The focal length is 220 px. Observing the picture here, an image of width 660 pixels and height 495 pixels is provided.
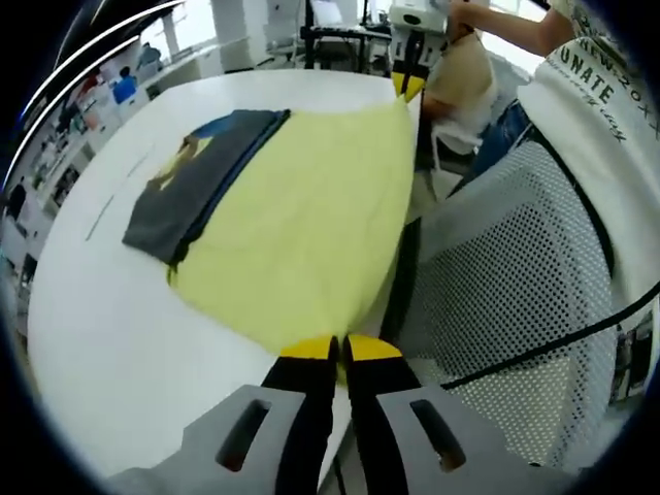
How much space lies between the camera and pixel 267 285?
0.650ft

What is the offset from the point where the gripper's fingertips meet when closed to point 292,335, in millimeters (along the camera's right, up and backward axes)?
(-38, -29, -51)

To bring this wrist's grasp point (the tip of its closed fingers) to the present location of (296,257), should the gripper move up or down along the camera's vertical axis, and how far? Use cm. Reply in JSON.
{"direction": "up", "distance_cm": 3.7}

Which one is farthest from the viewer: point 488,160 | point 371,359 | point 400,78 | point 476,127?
point 476,127

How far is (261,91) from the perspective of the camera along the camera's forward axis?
443 mm

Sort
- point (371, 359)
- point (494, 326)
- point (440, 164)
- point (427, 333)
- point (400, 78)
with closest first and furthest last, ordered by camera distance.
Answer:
1. point (371, 359)
2. point (494, 326)
3. point (427, 333)
4. point (400, 78)
5. point (440, 164)

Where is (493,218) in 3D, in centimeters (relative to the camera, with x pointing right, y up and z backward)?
(12.4, 2.0, -14.4)

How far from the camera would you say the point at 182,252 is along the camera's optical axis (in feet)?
0.701

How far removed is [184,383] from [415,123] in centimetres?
52.5

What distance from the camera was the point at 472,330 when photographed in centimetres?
12.6

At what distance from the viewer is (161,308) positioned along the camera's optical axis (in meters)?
0.181

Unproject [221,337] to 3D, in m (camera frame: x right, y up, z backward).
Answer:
(-0.113, -0.090, -0.174)

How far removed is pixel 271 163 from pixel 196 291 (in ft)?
0.641

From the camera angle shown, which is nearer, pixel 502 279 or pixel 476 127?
pixel 502 279

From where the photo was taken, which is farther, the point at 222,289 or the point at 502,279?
the point at 222,289

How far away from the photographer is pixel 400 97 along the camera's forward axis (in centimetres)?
26.4

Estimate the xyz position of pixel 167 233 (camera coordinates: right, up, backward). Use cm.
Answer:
(-22.1, 1.3, -21.9)

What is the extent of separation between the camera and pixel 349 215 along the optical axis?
0.234 meters

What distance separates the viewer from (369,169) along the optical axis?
26.0 centimetres

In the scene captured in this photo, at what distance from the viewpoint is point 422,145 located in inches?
32.76

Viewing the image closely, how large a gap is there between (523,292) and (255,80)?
2.497ft

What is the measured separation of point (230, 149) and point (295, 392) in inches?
13.91

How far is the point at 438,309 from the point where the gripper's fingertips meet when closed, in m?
0.096

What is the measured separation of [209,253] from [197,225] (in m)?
0.050

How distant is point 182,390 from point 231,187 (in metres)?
0.257

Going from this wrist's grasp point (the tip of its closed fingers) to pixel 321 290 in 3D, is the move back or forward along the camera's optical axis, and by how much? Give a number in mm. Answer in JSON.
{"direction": "forward", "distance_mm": 67}

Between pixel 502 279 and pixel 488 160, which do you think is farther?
pixel 488 160
